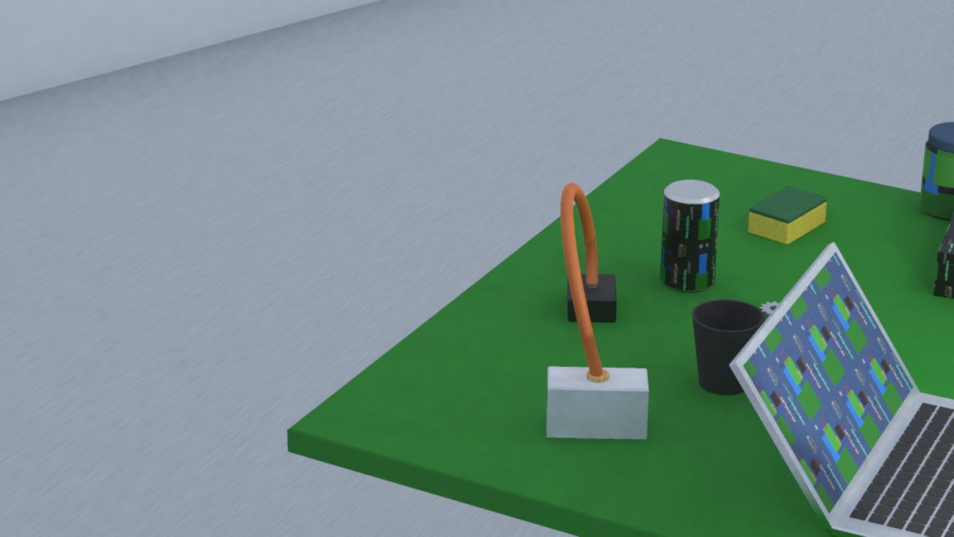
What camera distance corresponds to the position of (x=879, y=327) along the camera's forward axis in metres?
2.62

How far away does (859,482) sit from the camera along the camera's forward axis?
2.45m

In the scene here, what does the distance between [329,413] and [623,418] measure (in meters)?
0.32

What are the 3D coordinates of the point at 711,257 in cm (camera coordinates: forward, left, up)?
(286.7, -27.9, 1.3)

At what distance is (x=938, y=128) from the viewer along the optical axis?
10.062 feet

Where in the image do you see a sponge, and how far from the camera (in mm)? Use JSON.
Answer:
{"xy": [787, 215], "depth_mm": 3000}

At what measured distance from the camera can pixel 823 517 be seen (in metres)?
2.38

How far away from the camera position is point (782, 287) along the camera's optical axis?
2894 mm

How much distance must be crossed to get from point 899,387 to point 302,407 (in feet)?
6.09

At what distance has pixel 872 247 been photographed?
3000mm

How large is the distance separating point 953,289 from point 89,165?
280.0 cm

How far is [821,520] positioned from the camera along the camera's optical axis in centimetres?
238.0

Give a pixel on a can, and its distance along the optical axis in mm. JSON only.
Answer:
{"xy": [689, 236], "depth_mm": 2842}

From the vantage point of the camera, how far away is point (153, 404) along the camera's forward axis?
4.29m

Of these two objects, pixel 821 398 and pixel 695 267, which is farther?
pixel 695 267

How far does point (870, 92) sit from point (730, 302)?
3149 millimetres

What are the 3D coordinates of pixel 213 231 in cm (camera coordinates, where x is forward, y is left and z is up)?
(496.3, 54.3, 7.6)

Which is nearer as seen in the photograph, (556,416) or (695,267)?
(556,416)

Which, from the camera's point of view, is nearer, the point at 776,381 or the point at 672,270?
the point at 776,381
